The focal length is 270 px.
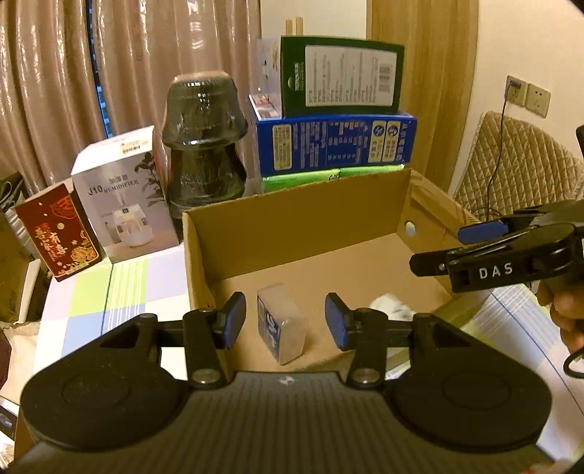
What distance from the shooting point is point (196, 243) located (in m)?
0.31

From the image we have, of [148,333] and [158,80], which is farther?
[158,80]

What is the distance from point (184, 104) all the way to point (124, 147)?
0.13 meters

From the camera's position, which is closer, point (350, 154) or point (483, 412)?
point (483, 412)

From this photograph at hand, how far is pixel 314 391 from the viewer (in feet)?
0.18

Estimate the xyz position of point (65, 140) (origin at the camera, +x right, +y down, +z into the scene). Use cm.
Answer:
(-104.0, -43.6, 91.1)

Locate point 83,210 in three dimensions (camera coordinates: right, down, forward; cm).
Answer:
(-33.0, -3.8, 35.3)

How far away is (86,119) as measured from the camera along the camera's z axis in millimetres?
953

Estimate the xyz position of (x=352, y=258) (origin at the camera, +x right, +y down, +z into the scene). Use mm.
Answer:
(103, 40, 430)

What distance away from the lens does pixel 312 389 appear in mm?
57

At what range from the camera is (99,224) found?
0.35 meters

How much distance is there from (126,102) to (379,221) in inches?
48.24

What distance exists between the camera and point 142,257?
17.40 inches

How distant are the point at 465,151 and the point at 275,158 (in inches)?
32.91

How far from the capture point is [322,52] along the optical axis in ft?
1.13

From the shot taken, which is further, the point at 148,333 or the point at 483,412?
the point at 148,333

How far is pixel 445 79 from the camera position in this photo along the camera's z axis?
705 mm

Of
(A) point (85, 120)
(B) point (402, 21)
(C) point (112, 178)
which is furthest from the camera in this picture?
(A) point (85, 120)

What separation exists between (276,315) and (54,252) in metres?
0.39

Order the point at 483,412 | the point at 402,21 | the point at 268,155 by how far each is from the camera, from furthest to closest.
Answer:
1. the point at 402,21
2. the point at 268,155
3. the point at 483,412

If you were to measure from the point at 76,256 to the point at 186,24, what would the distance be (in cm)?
115.8

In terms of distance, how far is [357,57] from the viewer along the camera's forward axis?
35.7 cm

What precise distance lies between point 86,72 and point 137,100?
0.32 meters
